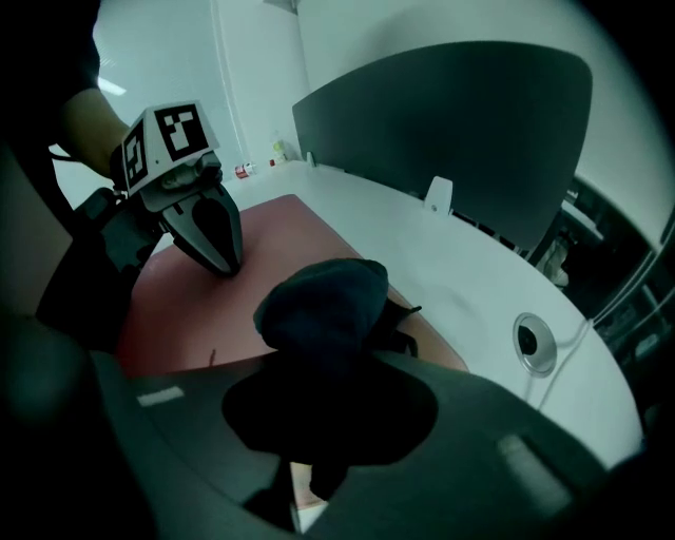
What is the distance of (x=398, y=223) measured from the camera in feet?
0.72

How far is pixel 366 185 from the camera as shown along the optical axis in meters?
0.34

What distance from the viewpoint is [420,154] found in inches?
8.15

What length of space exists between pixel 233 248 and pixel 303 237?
0.09 m

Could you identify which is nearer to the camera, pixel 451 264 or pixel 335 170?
pixel 451 264

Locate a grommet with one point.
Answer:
(532, 343)

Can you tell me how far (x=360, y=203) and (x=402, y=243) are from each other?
130 millimetres

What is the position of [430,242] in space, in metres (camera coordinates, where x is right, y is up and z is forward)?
(0.121, 0.033, 0.184)

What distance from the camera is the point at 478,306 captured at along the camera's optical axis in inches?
4.59

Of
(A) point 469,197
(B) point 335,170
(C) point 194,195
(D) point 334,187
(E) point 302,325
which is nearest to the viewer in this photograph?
(E) point 302,325

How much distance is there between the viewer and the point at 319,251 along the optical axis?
0.624 ft

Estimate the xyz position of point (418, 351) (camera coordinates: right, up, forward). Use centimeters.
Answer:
(6.0, -6.1, 10.1)

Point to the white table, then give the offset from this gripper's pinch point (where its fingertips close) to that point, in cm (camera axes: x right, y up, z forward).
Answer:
(464,275), offset (14.3, 4.5, 3.6)

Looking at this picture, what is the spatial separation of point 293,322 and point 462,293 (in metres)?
0.15

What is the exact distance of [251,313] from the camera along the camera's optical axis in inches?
5.40

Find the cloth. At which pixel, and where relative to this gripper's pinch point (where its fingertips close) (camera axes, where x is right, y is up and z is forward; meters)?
(323, 307), offset (0.000, 0.033, -0.025)

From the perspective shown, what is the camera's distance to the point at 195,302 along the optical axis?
153 mm

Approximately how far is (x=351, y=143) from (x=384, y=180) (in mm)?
134

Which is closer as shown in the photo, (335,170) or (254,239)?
(254,239)

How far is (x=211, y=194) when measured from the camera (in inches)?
5.90
